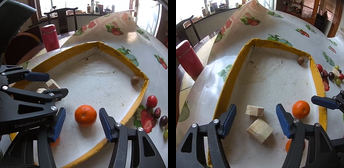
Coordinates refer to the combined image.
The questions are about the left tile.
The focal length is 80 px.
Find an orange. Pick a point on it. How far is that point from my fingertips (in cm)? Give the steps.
Where the fingertips would meet: at (82, 110), depth ≈ 12.9 cm
Orange: at (85, 115), depth ≈ 11.0 cm
Forward = object depth - fingertip depth = 11.0 - 12.9 = -1.9 cm
Right of the fingertips ≈ 0.4 cm
Down from the fingertips ≈ 0.2 cm
Total distance = √(forward² + right² + down²) = √((-1.9)² + 0.4² + 0.2²) = 2.0 cm
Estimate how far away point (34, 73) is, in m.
0.130
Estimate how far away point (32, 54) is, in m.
0.353
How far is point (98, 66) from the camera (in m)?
0.205
